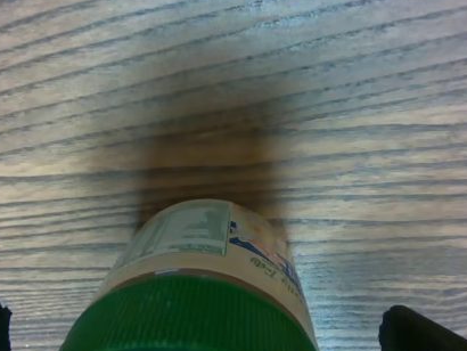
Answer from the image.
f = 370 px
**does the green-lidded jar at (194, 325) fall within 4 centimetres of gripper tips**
yes

